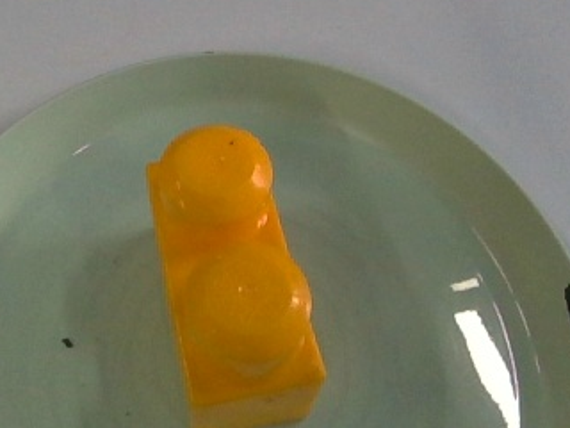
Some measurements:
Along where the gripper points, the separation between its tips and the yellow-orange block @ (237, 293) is 3.6 centimetres.
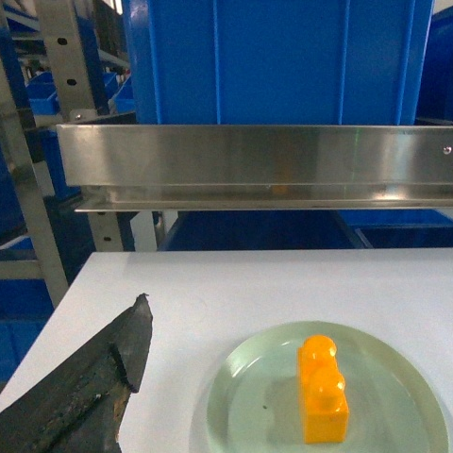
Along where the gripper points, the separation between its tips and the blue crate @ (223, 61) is 35.7 centimetres.
